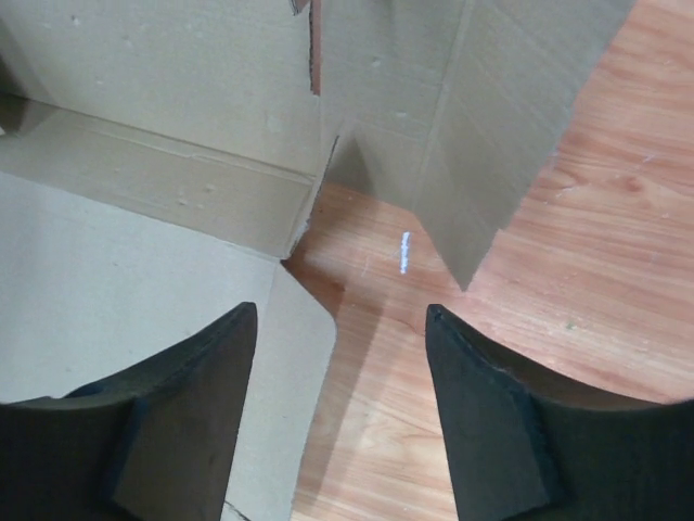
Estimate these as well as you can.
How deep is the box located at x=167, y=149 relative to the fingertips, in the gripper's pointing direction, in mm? ~155mm.
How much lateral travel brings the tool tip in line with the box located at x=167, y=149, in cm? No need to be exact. 11cm left.
